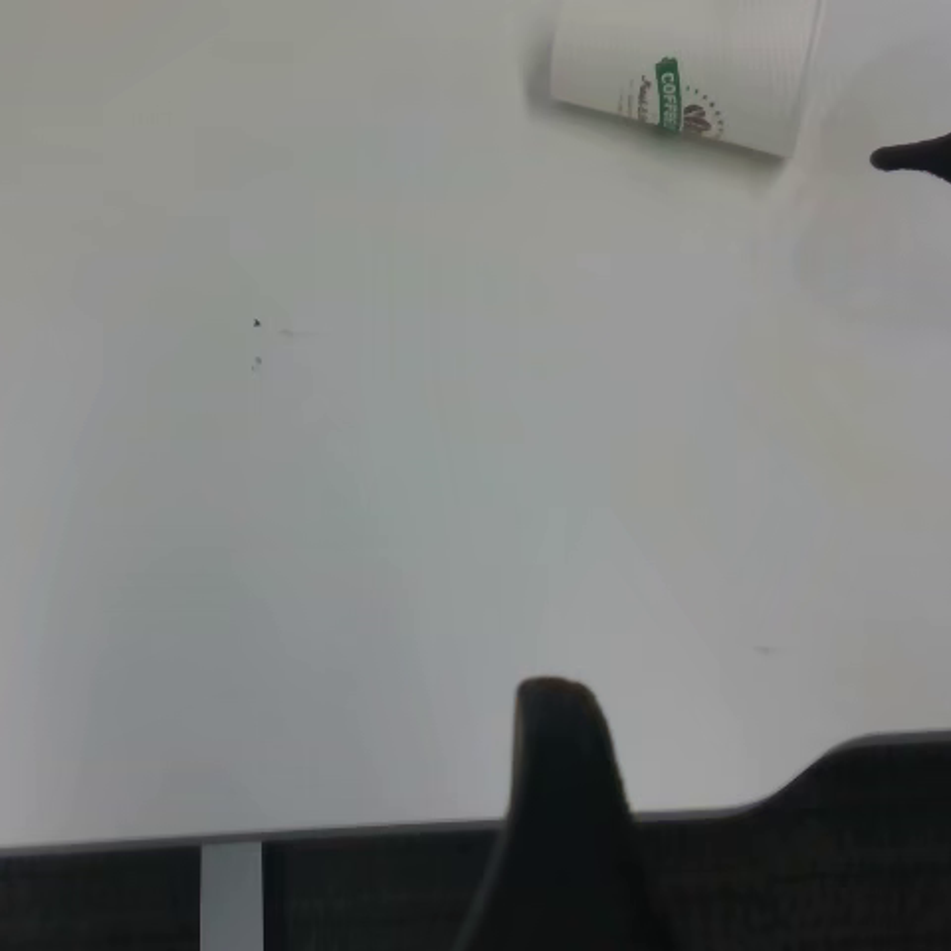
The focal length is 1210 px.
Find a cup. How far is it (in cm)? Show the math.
Location: (688, 80)
Edge pixels: (553, 44), (802, 80)
Span in the image = √((802 − 553)² + (80 − 44)²) = 252 px
True span ≈ 11.8 cm
Distance = focal length × true span ÷ span in the image = 1210 × 11.8 ÷ 252 = 56.7 cm
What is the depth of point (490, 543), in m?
0.528
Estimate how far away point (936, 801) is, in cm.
125.6
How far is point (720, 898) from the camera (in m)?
1.217
